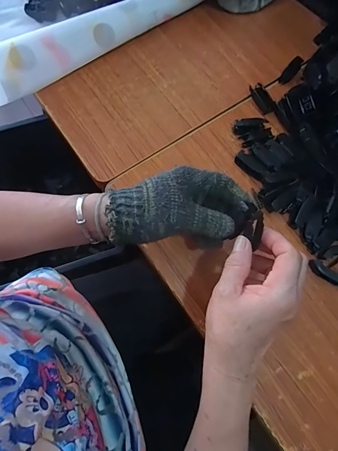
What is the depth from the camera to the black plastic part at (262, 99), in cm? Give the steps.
Edge pixels: (250, 85), (269, 113)
True span parallel to the image plane: about 5.0 cm
Span in pixels = sqrt((269 - 250)^2 + (113 - 85)^2) = 34 px
Focal length: about 290 px
Distance from the camera = focal length * true span / span in pixels = 290 * 5.0 / 34 = 42.6 cm
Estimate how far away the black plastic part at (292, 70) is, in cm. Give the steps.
Edge pixels: (301, 58), (279, 83)
True span parallel to the image plane: about 5.4 cm
Span in pixels = sqrt((301 - 279)^2 + (83 - 58)^2) = 33 px
Distance from the camera = focal length * true span / span in pixels = 290 * 5.4 / 33 = 47.5 cm
